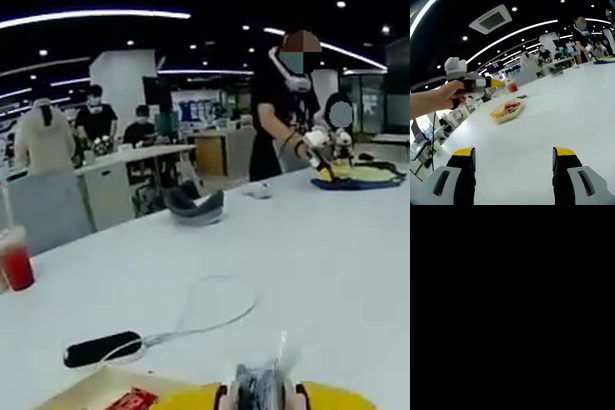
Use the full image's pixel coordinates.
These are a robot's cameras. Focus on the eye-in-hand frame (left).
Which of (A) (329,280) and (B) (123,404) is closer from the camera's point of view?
(B) (123,404)

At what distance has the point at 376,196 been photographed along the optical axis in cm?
89.7

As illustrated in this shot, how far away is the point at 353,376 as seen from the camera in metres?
0.274

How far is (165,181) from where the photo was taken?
414.9 cm

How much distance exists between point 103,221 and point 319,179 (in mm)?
2056

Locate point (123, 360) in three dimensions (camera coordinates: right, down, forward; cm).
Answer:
(-11.4, 19.6, 35.2)

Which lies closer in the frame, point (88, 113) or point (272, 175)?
point (272, 175)

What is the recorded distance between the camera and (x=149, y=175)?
13.562 ft

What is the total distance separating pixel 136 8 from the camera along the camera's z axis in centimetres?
322.4

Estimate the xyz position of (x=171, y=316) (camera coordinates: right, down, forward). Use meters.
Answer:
(-0.056, 0.169, 0.444)

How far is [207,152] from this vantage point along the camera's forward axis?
4876 mm

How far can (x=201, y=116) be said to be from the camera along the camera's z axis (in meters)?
5.821

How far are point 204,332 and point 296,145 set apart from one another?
1018 mm

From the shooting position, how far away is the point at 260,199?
3.191 feet

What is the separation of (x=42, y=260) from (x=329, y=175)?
99.6 centimetres

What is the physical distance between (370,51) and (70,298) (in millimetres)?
6550

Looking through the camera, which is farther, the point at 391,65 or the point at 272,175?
the point at 391,65
